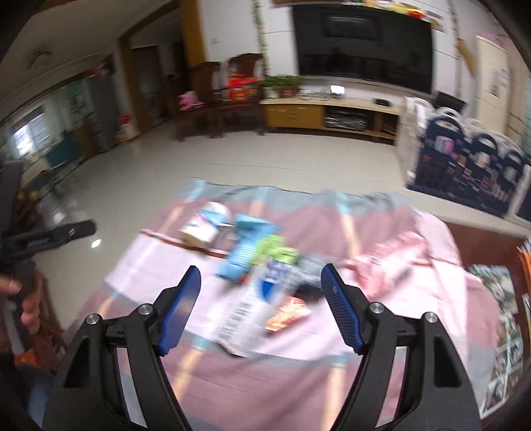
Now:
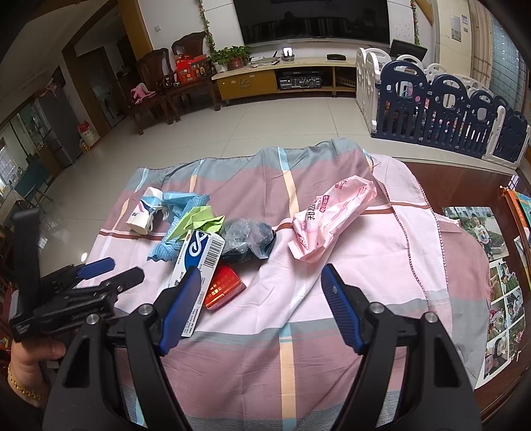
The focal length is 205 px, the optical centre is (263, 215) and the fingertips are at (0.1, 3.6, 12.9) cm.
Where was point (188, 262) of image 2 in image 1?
[259, 287]
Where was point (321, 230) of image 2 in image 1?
[383, 276]
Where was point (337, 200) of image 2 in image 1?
[396, 250]
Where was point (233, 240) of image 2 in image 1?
[305, 272]
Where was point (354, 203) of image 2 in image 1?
[410, 255]
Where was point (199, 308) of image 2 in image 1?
[259, 330]
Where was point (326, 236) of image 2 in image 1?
[386, 281]
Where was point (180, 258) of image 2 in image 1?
[250, 281]
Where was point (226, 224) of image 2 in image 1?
[298, 257]
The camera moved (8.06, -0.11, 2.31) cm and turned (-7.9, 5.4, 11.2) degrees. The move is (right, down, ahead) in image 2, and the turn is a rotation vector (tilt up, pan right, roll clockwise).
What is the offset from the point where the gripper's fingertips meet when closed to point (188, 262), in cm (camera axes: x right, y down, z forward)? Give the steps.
In image 1: (259, 287)
Lens distortion: too large to triangulate
Depth ≈ 23.3 cm
Right of the camera ≈ -9.1 cm
Down from the camera ≈ 5.7 cm
Offset = (right, down, depth) − fingertips = (-9.1, 5.7, 23.3) − (0.1, 3.6, 12.9) = (-9.2, 2.1, 10.4) cm
Between the fingers? no
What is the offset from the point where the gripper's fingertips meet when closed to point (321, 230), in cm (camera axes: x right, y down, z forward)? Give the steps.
In image 1: (383, 276)
Lens distortion: too large to triangulate
Depth ≈ 22.8 cm
Right of the camera ≈ 6.7 cm
Down from the camera ≈ 1.8 cm
Offset = (right, down, depth) − fingertips = (6.7, 1.8, 22.8) − (0.1, 3.6, 12.9) = (6.6, -1.8, 9.9) cm
Between the fingers? no
